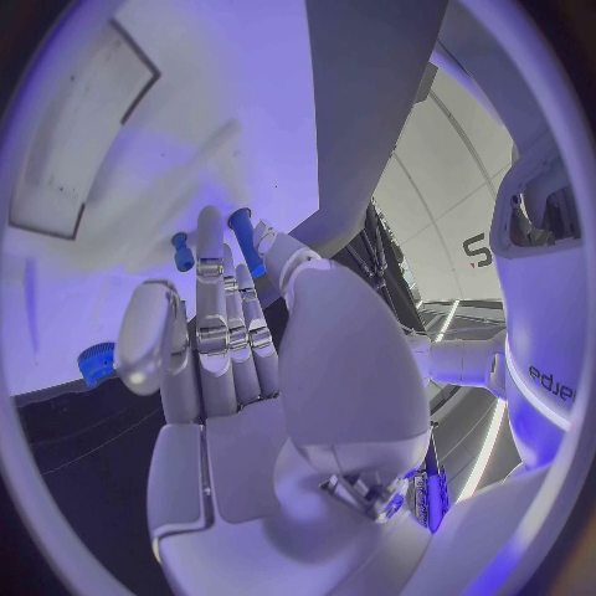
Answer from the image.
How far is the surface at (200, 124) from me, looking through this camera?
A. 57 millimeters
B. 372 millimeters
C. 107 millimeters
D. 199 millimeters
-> A
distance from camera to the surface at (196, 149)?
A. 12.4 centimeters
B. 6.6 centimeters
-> B
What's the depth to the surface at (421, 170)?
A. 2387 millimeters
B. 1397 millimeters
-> B
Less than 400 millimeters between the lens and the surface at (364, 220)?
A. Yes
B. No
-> B
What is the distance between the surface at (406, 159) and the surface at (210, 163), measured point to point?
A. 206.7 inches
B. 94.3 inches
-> B
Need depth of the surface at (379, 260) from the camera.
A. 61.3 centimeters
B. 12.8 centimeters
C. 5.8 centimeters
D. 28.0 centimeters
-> A
